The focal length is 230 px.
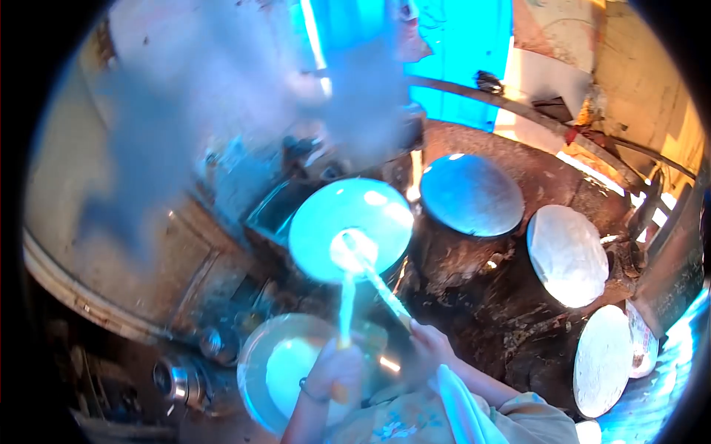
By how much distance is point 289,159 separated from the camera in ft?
3.490

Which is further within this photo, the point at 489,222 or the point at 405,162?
the point at 405,162

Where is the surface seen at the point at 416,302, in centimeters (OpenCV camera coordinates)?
(23.6, 34.5, 113.3)

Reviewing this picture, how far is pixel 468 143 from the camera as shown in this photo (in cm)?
91.7

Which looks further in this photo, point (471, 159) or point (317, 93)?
point (317, 93)

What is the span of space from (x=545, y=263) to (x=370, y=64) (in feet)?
3.273

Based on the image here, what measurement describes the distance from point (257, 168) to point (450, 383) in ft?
3.604

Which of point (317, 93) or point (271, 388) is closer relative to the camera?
point (271, 388)

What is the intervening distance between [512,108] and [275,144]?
107.1 centimetres

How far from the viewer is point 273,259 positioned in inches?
50.17

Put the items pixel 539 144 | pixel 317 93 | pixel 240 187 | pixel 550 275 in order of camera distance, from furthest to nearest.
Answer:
1. pixel 317 93
2. pixel 240 187
3. pixel 539 144
4. pixel 550 275

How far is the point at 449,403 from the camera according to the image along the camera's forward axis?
0.775 ft

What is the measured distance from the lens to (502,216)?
633 millimetres

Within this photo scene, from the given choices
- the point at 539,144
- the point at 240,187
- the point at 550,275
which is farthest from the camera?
the point at 240,187

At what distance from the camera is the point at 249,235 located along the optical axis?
1064 mm

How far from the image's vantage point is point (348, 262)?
444 millimetres

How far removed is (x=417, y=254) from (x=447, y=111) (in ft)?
2.258

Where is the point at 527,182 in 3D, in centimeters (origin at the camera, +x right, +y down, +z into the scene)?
(72.6, -25.3, 85.6)

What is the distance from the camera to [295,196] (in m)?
1.181

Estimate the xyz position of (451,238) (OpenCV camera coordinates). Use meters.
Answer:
(0.267, 0.008, 0.731)

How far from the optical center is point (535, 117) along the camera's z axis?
59.8 cm

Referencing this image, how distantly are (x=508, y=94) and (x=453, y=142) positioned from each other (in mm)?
393

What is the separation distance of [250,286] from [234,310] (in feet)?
0.644
